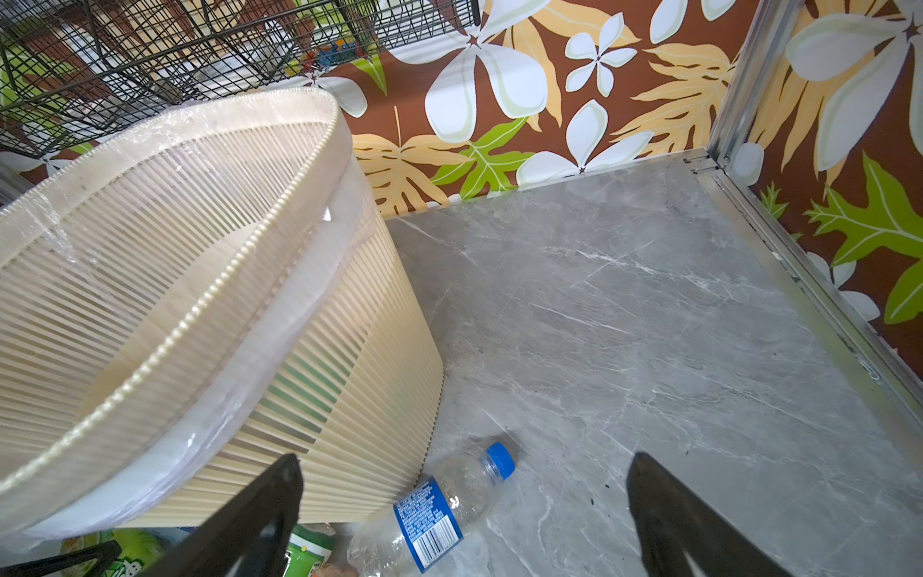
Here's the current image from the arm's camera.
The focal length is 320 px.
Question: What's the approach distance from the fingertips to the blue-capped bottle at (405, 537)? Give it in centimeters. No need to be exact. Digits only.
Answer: 9

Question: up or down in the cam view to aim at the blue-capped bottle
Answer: down

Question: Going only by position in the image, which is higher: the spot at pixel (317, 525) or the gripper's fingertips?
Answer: the gripper's fingertips

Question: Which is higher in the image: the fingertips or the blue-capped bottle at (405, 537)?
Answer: the fingertips

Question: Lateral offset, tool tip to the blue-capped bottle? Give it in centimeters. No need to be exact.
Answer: 4 left

